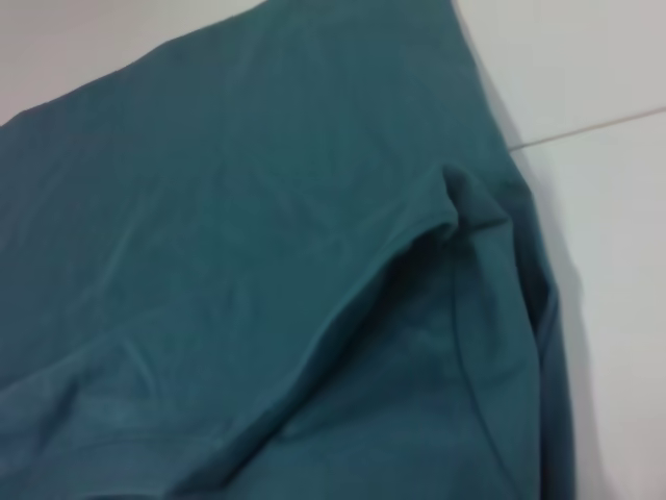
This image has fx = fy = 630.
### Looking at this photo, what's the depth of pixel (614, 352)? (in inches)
9.3 inches

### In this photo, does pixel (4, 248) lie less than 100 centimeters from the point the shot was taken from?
yes

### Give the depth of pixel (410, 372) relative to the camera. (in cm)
26.3 centimeters

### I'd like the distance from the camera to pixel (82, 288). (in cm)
38.3 centimeters

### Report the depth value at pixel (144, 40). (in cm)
53.9 centimeters

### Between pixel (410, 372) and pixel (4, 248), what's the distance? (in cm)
32.0 centimeters

